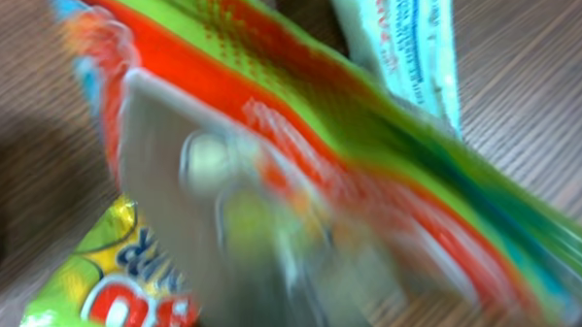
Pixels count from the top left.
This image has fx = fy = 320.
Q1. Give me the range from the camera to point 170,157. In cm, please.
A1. About 15.3 cm.

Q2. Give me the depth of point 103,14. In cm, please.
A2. 13.6 cm, roughly.

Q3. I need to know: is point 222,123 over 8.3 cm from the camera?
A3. Yes.

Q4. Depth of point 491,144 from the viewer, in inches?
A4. The camera is 8.4 in from point 491,144.

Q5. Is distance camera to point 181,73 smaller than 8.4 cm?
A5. No.

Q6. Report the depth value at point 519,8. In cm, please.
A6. About 21.0 cm.

